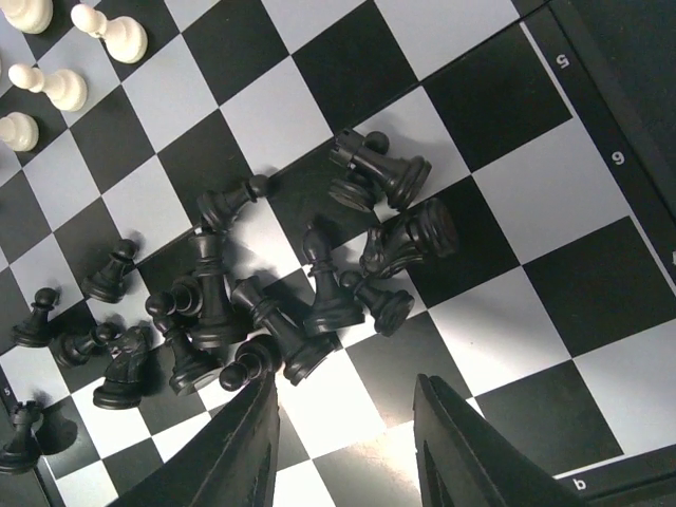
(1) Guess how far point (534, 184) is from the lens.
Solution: about 12 cm
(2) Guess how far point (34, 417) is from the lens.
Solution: about 18 cm
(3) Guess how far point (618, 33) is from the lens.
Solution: about 12 cm
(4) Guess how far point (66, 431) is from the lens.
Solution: about 18 cm
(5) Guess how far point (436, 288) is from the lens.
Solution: about 13 cm
